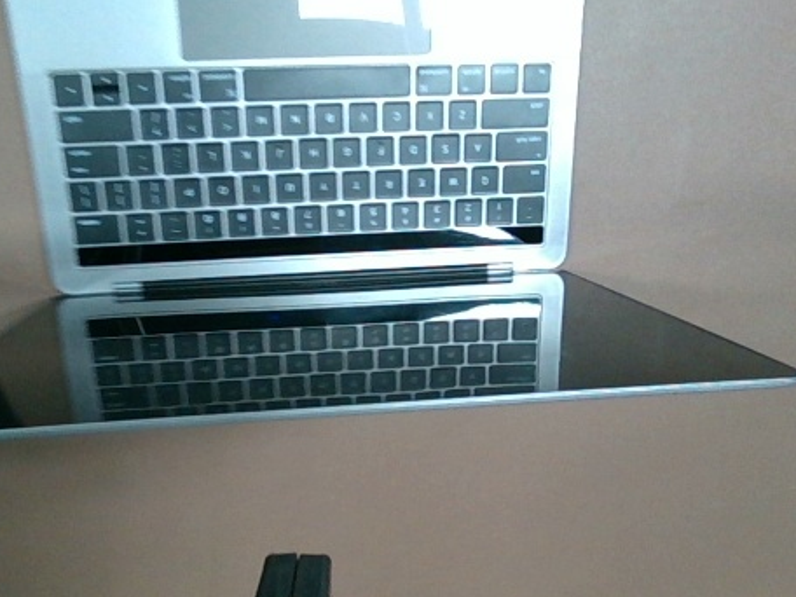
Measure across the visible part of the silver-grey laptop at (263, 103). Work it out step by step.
True span ~ 30.1 cm
Edges: (25, 103), (575, 103)
Span in pixels = 575 - 25 = 550 px
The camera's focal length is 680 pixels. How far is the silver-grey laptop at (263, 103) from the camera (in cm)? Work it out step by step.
Depth = focal length * true span / span in pixels = 680 * 30.1 / 550 = 37.2 cm
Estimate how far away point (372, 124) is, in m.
0.375
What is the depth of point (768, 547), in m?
0.500
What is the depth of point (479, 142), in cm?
38.4
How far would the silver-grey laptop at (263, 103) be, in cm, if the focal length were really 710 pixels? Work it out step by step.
Depth = focal length * true span / span in pixels = 710 * 30.1 / 550 = 38.9 cm
